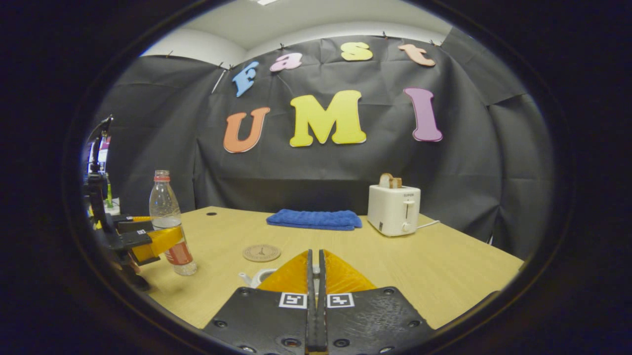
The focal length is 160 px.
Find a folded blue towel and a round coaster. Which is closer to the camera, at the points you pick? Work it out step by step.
Folded blue towel: at (314, 220), depth ≈ 59.6 cm
Round coaster: at (261, 252), depth ≈ 33.0 cm
Compare the depths: 33.0 < 59.6
Closer: round coaster
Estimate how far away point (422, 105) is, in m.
0.52
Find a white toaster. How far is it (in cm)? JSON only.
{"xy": [393, 209], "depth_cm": 41.2}
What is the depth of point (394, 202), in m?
0.41
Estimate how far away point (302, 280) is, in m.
0.09
